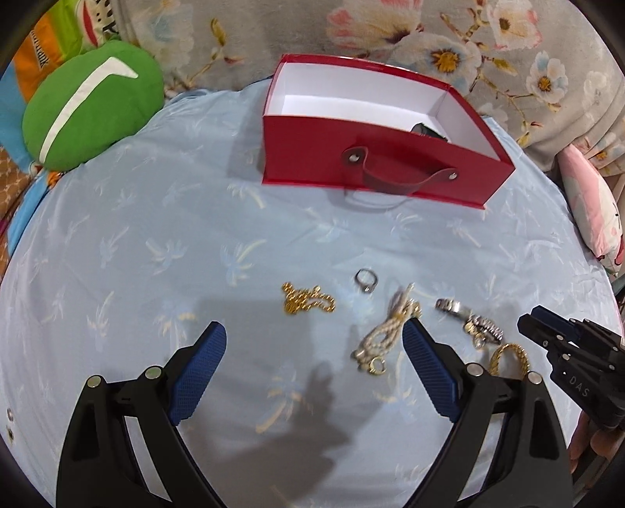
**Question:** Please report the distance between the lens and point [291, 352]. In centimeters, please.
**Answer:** 16.6 centimeters

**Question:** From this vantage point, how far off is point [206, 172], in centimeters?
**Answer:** 27.4 centimeters

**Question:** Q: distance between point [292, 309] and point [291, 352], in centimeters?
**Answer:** 3.4 centimeters

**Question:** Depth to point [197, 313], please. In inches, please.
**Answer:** 6.8 inches

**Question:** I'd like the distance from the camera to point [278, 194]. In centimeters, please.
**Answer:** 25.9 centimeters

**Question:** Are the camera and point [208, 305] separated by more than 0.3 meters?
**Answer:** no

